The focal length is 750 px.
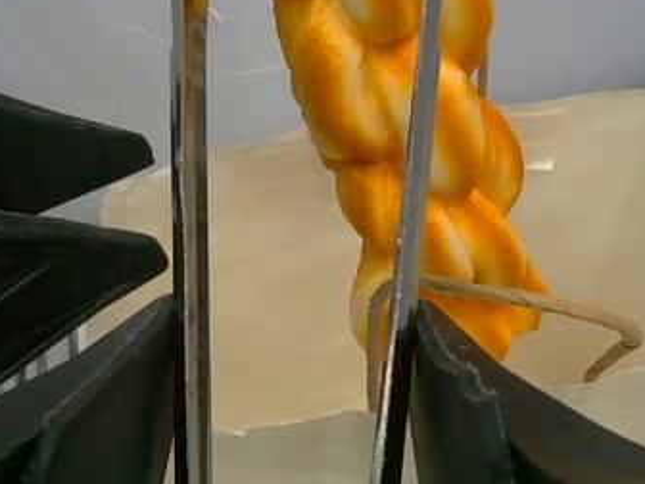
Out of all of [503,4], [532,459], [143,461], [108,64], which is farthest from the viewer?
[503,4]

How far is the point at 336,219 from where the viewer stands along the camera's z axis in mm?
375

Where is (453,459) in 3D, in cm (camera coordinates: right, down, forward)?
(1.7, 2.9, 9.9)

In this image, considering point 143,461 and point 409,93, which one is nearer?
point 143,461

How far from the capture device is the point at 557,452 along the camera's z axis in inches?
3.01

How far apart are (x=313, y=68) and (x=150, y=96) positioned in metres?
0.500

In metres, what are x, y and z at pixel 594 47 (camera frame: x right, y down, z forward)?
(0.271, -0.194, 0.742)

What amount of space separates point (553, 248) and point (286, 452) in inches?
8.29

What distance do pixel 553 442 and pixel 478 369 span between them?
1.02 inches

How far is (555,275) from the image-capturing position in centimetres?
42.4

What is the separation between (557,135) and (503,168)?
16.9cm

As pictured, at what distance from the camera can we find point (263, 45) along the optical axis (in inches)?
24.80

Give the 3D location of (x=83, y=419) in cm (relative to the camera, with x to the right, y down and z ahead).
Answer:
(-2.9, 2.1, 9.0)

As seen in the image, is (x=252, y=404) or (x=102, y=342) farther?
(x=252, y=404)

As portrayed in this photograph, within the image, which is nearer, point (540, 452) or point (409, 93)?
point (540, 452)

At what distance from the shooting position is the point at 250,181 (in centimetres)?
34.2

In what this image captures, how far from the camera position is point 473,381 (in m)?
0.101

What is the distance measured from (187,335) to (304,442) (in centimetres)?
12.7

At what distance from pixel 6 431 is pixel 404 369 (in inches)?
3.03

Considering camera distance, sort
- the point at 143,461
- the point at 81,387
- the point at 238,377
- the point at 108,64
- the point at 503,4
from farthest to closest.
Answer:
the point at 503,4 → the point at 108,64 → the point at 238,377 → the point at 143,461 → the point at 81,387

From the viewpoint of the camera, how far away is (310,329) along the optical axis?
432mm

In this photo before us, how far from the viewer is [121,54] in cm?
59.9

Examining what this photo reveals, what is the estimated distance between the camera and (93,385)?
99 millimetres
